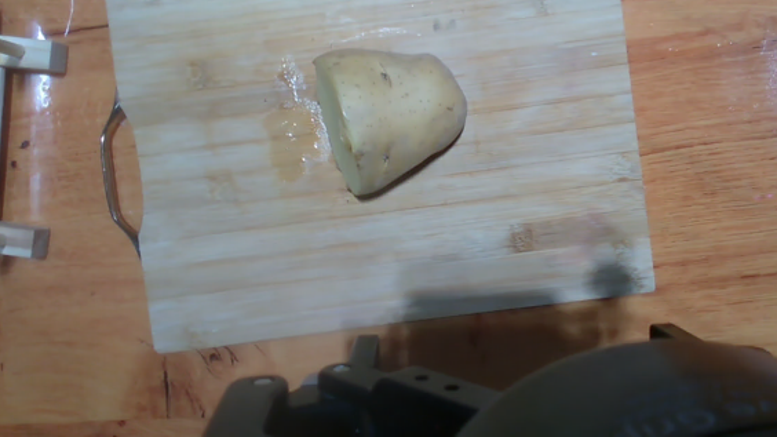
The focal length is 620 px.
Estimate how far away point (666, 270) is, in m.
0.427
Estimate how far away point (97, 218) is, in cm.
42.8
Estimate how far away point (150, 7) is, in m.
0.407
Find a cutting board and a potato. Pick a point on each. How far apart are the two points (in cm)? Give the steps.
Cutting board: at (509, 229), depth ~ 41.2 cm
Potato: at (391, 101), depth ~ 35.2 cm
Gap in the image plane ~ 10.8 cm
Depth gap = 41.2 - 35.2 = 6.0 cm
Distance = sqrt(gap in the image plane**2 + depth gap**2) = sqrt(10.8**2 + 6.0**2) = 12.4 cm
